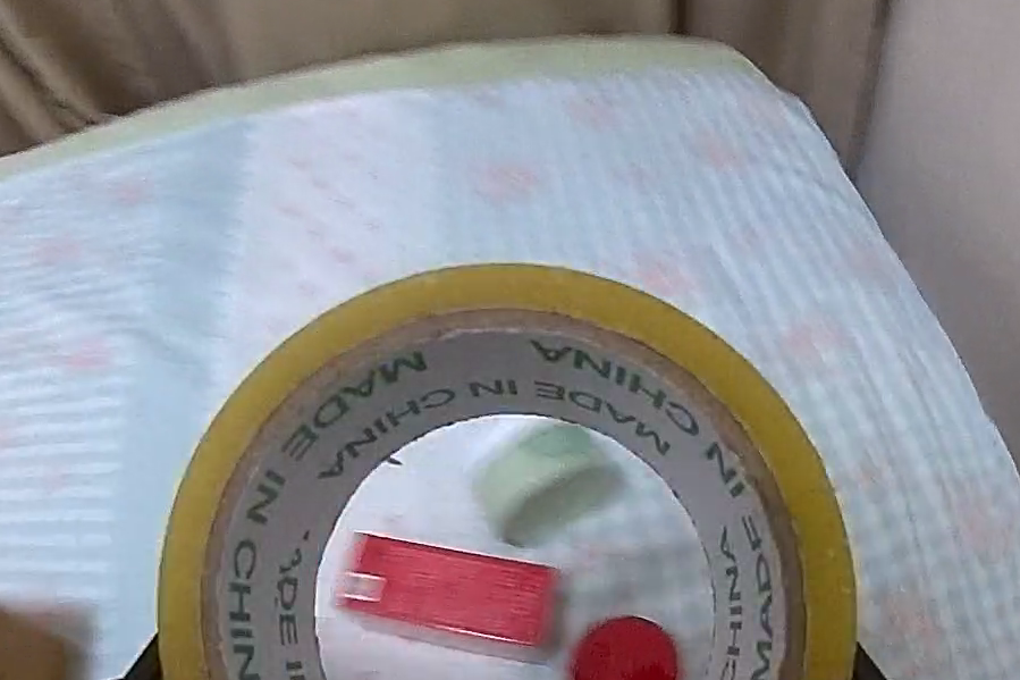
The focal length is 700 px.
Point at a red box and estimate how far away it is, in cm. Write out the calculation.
Pixel: (455, 586)
Edge pixels: (343, 575), (555, 614)
Size in pixels = sqrt((555 - 343)**2 + (614 - 575)**2) = 216 px
Physical size ~ 10.3 cm
Depth = focal length * physical size / size in pixels = 700 * 10.3 / 216 = 33.4 cm
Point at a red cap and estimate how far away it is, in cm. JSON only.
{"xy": [625, 671], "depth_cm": 28.9}
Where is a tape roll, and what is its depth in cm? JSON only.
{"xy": [506, 609], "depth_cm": 31.3}
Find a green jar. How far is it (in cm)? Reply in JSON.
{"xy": [546, 489], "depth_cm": 34.1}
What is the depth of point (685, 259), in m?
0.469
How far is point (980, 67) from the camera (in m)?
0.490
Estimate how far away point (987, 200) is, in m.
0.526
